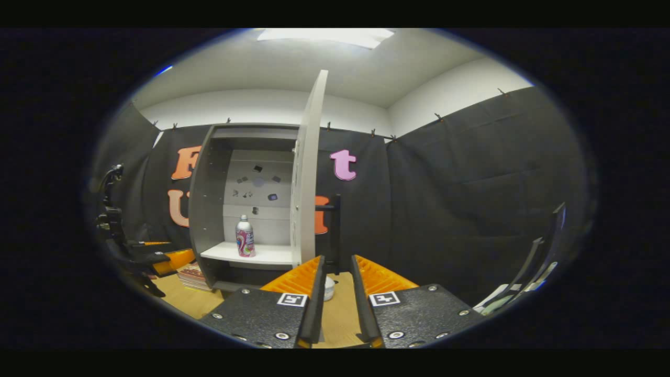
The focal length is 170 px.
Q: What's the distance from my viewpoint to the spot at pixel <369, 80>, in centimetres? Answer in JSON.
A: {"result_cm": 182.0}
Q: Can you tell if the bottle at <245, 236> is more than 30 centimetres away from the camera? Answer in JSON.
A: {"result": true}
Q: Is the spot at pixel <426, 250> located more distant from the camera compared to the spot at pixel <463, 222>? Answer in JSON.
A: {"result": true}
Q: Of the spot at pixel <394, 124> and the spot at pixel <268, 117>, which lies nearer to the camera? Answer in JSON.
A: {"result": "spot at pixel <268, 117>"}
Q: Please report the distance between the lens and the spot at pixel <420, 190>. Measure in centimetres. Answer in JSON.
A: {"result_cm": 104.2}
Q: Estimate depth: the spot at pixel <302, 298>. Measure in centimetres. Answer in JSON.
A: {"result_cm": 6.8}
